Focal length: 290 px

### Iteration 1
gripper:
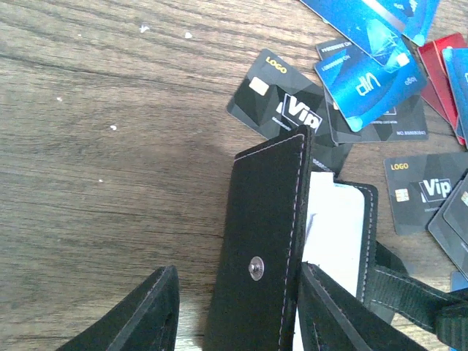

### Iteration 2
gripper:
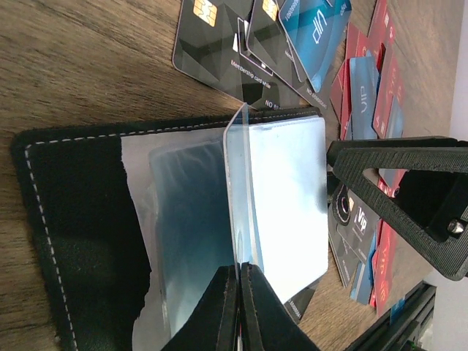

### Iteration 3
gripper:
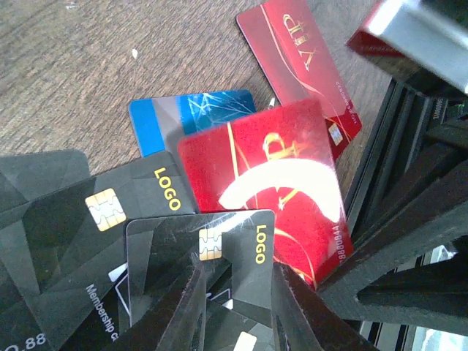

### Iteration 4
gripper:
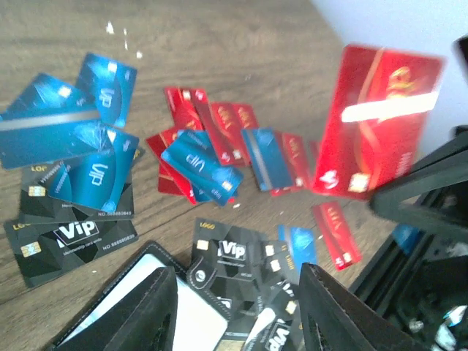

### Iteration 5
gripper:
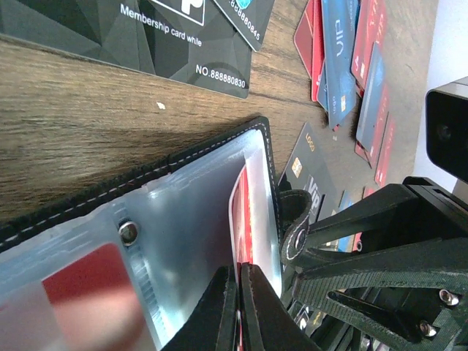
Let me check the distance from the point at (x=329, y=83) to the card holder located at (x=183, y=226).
Approx. 135 millimeters

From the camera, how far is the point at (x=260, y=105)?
Approx. 127 millimeters

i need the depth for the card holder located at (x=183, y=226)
Approx. 96 millimeters

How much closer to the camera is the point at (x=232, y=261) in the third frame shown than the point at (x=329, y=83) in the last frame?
73 millimeters

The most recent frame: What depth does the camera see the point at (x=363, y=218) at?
Approx. 153 millimeters

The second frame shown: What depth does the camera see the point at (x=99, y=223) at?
Approx. 87 millimeters

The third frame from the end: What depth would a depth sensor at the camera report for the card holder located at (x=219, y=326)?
Approx. 103 millimeters

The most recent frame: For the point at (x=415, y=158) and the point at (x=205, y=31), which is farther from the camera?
The point at (x=415, y=158)

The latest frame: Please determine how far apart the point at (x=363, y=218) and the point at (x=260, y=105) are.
Approx. 83 millimeters

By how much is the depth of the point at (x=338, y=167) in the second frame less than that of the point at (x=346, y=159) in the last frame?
79 millimeters

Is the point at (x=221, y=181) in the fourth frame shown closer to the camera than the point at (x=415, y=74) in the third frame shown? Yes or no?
No

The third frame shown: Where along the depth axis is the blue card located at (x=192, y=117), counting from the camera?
Approx. 106 millimeters

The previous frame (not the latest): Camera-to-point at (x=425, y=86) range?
Approx. 149 millimeters

